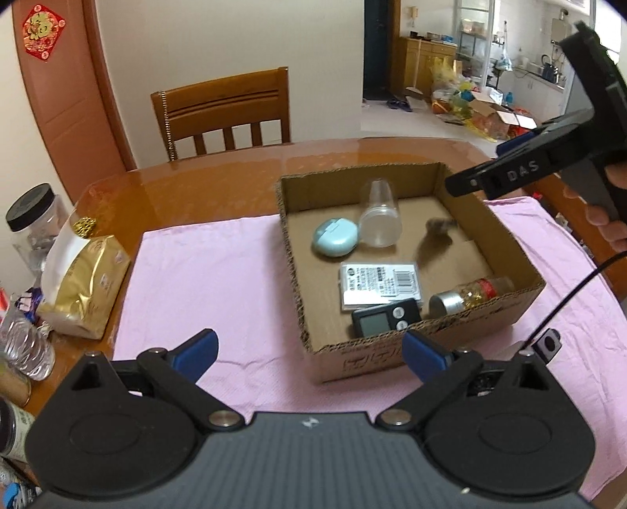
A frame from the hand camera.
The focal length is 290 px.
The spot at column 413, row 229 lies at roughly 38.0 cm from the camera.
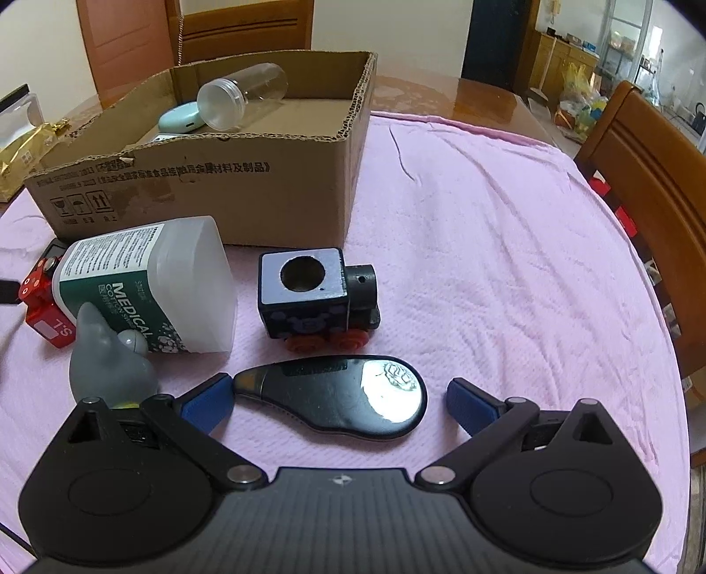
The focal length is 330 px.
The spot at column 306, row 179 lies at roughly 15.0 cm from the camera.
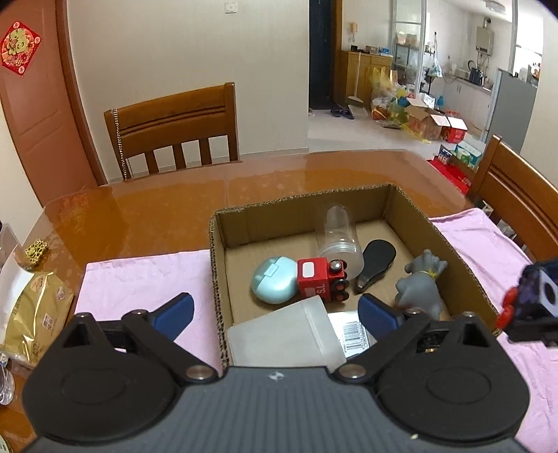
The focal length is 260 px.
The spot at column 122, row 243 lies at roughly 36.4 cm from the camera.
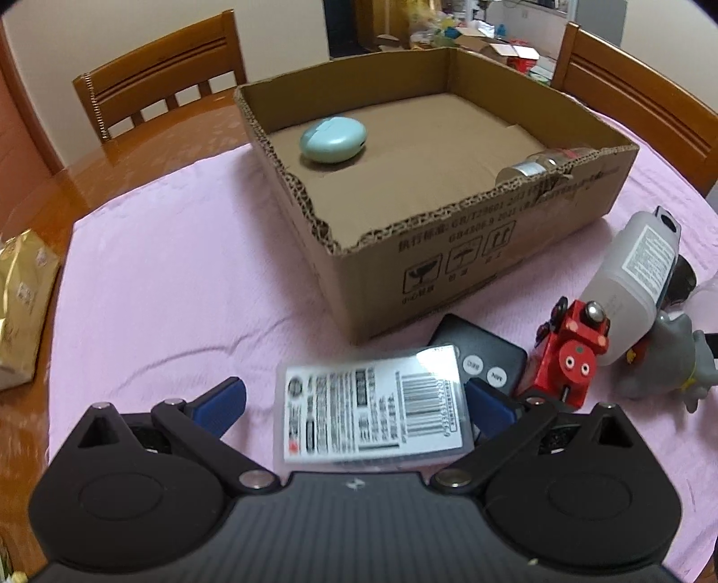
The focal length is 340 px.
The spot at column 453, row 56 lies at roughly 29.8 cm from the camera.
